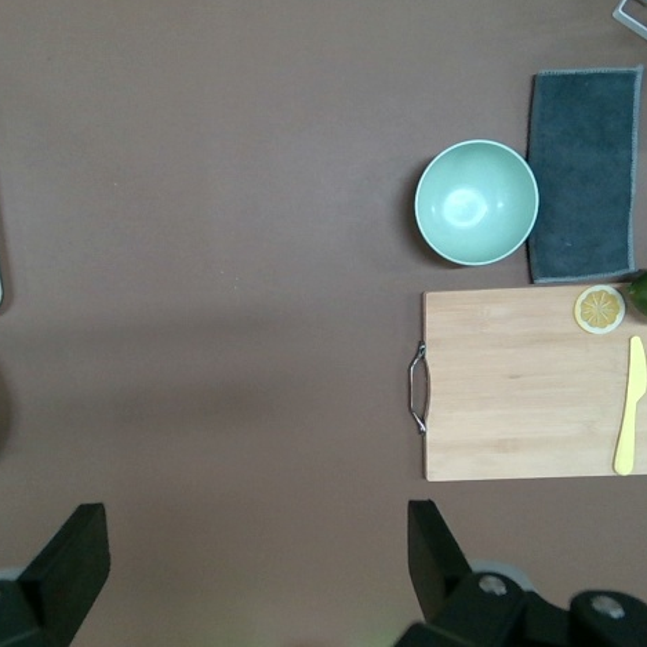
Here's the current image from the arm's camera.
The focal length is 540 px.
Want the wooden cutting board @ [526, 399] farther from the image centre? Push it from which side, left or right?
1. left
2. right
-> 1. left
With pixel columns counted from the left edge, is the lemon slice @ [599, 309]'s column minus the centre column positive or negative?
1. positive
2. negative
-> 1. positive
